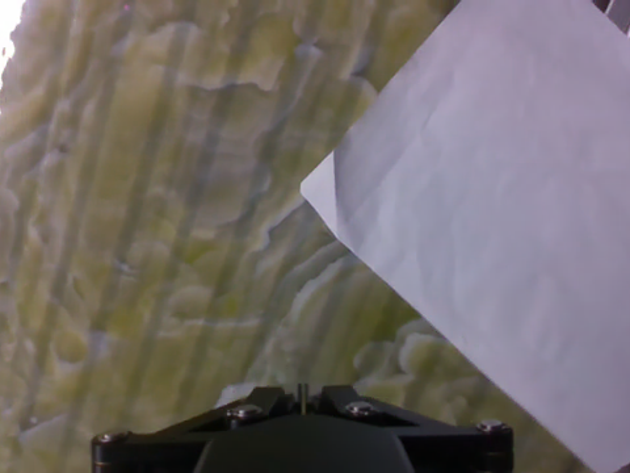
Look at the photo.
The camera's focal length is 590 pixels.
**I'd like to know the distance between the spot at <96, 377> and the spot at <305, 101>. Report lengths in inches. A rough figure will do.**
roughly 10 in

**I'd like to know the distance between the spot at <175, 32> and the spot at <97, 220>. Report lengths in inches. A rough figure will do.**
roughly 6 in

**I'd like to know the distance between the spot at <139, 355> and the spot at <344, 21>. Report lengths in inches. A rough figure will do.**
roughly 11 in

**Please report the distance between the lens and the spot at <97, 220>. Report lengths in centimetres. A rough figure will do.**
roughly 43 cm

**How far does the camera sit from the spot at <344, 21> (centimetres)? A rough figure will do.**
roughly 40 cm

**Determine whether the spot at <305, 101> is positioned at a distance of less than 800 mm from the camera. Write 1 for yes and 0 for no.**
1

